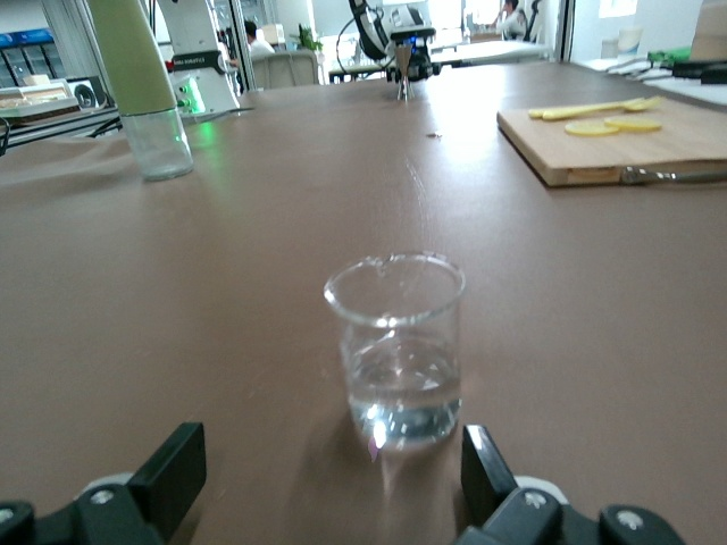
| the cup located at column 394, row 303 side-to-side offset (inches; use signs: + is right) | +1.1 |
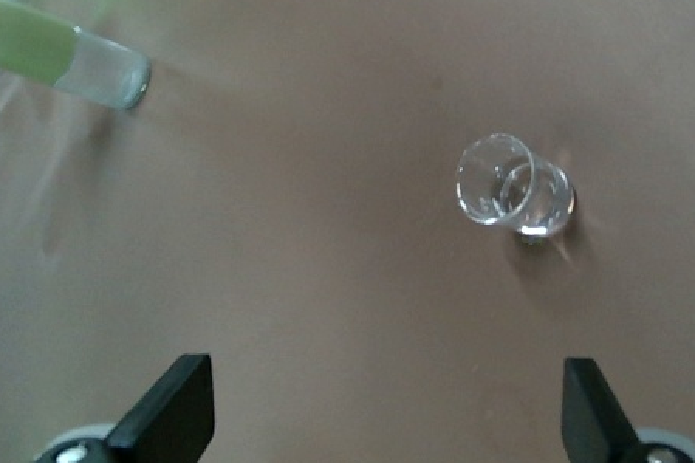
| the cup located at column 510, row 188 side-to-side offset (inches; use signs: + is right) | +2.4 |
